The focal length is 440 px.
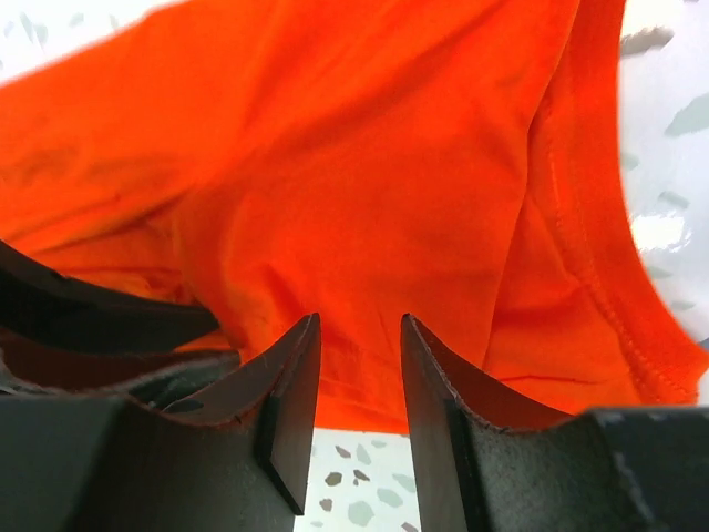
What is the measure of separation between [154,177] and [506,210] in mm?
172

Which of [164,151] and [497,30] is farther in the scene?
[164,151]

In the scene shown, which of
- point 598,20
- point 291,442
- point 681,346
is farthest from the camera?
point 681,346

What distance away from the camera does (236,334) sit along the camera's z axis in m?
0.231

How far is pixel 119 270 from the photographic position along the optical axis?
0.818 feet

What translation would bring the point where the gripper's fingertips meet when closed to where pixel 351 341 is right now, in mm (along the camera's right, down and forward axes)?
(-4, 16, 64)

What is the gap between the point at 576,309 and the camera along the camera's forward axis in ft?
0.584

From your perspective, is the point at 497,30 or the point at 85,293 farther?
the point at 85,293

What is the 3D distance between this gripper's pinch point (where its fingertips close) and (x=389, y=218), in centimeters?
6.1

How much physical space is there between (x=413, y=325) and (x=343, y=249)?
7.9 cm

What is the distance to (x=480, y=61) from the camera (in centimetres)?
16.3

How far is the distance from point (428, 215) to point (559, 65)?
7.3 centimetres

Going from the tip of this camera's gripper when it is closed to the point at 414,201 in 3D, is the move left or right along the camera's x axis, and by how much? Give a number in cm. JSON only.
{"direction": "right", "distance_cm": 2.3}

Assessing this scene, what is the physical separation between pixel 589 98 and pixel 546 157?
0.082 ft

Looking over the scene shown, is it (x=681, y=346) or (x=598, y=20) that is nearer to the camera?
(x=598, y=20)

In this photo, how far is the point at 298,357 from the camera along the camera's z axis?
10.3cm

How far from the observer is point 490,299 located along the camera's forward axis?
18.6 cm

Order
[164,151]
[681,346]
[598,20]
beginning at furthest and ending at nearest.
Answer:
[164,151], [681,346], [598,20]

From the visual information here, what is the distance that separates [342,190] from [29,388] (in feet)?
0.434

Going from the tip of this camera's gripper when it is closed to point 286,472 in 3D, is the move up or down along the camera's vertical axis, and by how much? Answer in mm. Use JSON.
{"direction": "down", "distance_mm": 20}

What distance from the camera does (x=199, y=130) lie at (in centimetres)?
20.6

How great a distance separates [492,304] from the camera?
0.186m

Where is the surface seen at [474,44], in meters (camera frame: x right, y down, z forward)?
(0.042, -0.085, 0.162)

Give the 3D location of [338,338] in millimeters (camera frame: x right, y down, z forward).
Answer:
(-12, 32, 215)

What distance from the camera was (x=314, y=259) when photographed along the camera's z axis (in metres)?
0.207

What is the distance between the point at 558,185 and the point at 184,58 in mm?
172

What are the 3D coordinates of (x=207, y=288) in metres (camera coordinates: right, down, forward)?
(-0.080, 0.008, 0.225)
